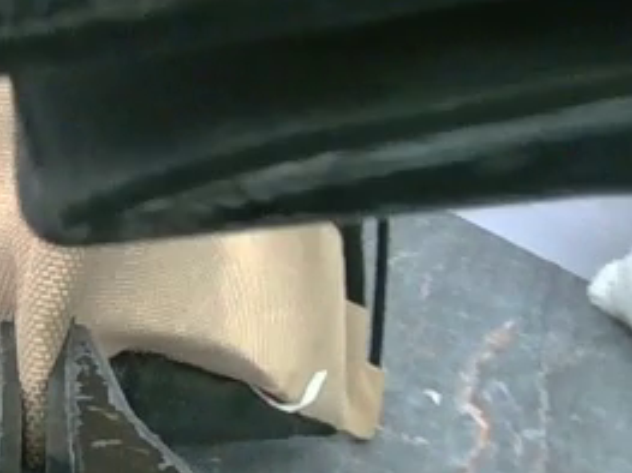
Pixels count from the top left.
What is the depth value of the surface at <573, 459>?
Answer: 540 millimeters
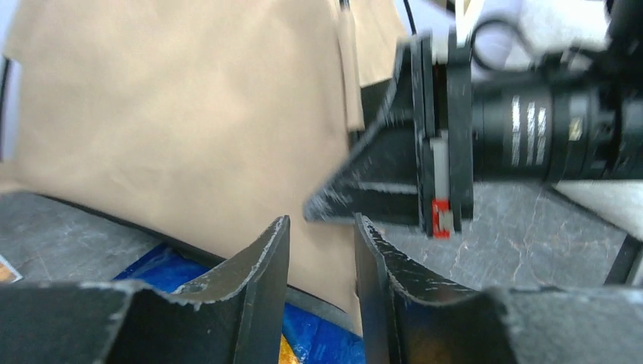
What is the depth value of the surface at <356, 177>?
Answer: 193 millimeters
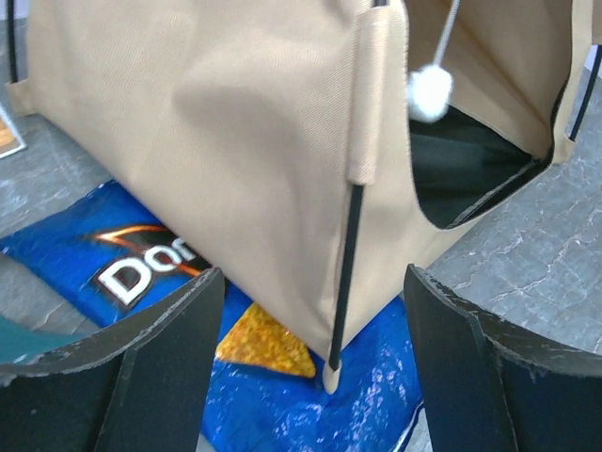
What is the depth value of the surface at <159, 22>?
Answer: 280 millimeters
